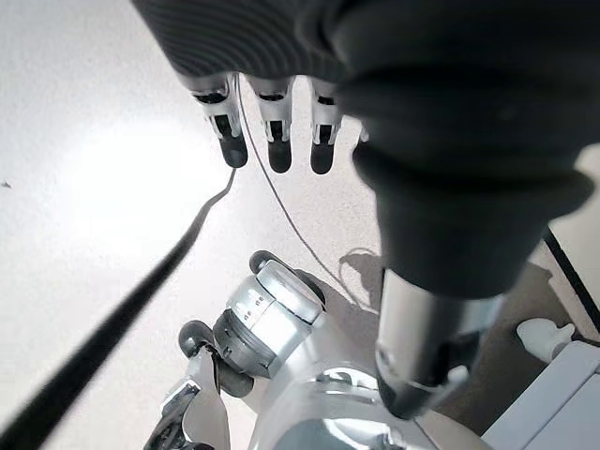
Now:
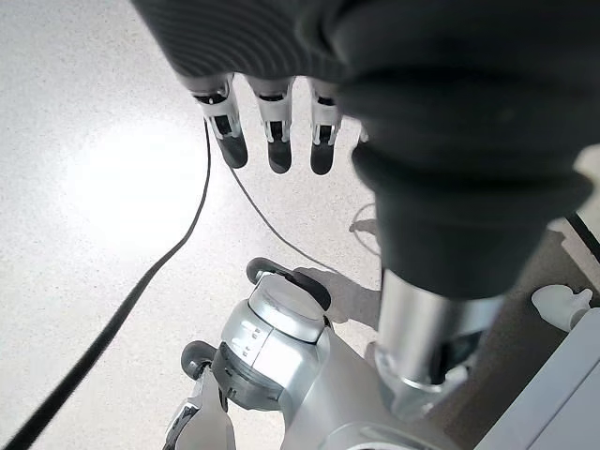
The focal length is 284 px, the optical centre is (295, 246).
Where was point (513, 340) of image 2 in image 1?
[496, 368]
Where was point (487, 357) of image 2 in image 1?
[471, 381]
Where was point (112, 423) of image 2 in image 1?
[91, 399]
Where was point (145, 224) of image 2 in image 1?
[160, 205]
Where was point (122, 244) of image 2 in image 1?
[134, 221]
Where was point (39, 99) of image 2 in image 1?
[79, 77]
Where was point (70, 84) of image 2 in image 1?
[111, 68]
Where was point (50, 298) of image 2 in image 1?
[54, 264]
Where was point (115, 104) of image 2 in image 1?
[150, 92]
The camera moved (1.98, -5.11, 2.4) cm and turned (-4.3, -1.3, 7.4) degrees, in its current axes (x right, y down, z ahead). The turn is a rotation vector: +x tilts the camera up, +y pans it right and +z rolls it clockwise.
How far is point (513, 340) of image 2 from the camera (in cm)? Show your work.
Same point in image 1: (496, 368)
Lens distortion: small
With the camera's turn undone = (496, 368) rotated by (4.3, 1.3, -7.4) degrees = (513, 319)
Shift in y = 319 − 340 = -21 px
Pixels from centre = 319 − 246 = 73 px
Depth = (focal length × move down − pixels from centre × move ahead) / shift = (284 × (-5.11) − 73 × 2.4) / (-21) = (-1451.24 − 175.2) / (-21) = -1626.44 / (-21) = 77.4 cm
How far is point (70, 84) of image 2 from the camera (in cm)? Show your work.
Same point in image 1: (111, 68)
Lens distortion: small
With the camera's turn undone = (111, 68) rotated by (4.3, 1.3, -7.4) degrees = (88, 66)
Shift in x = 88 − 70 = 18 px
Pixels from centre = 88 − 295 = -207 px
Depth = (focal length × move right − pixels from centre × move ahead) / shift = (284 × 1.98 − (-207) × 2.4) / 18 = (562.32 − (-496.8)) / 18 = 1059.12 / 18 = 58.8 cm
